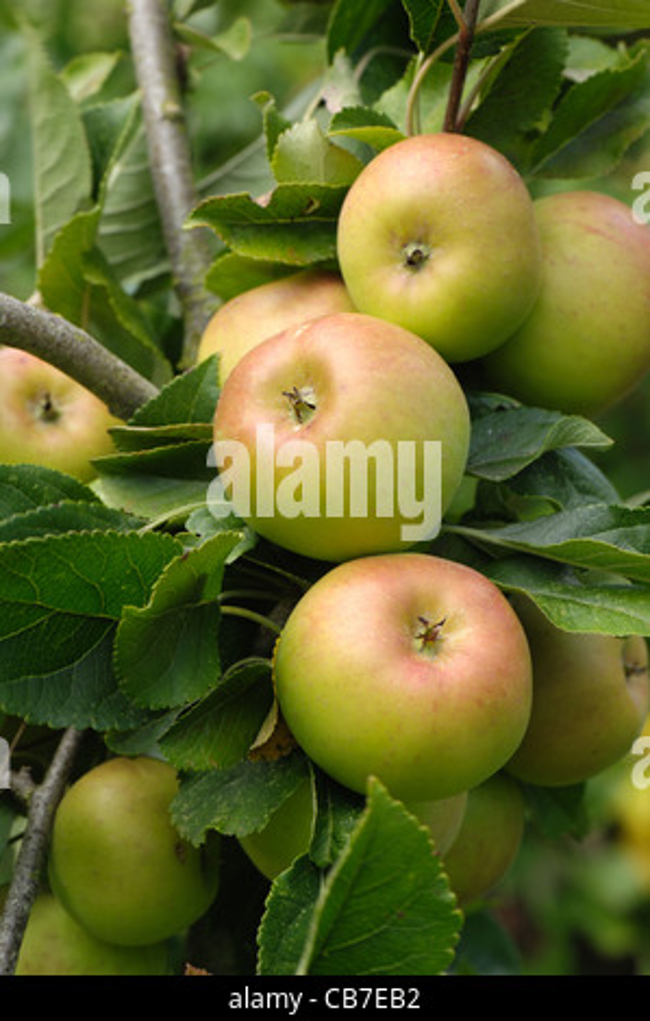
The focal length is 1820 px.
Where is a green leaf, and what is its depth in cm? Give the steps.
Position in the image: (55, 150)
Edges: (29, 33), (42, 261)
Size in pixels = √((42 - 29)² + (261 - 33)²) = 228 px
Physical size ≈ 8.3 cm
Depth = focal length × physical size / size in pixels = 1820 × 8.3 / 228 = 66.3 cm
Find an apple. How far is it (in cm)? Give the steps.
Position in the image: (405, 676)
Edges: (283, 628), (527, 722)
Size in pixels = √((527 - 283)² + (722 - 628)²) = 261 px
Physical size ≈ 6.9 cm
Depth = focal length × physical size / size in pixels = 1820 × 6.9 / 261 = 48.1 cm
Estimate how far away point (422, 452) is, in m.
0.50
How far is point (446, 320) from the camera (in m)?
0.53
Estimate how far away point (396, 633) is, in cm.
48.6
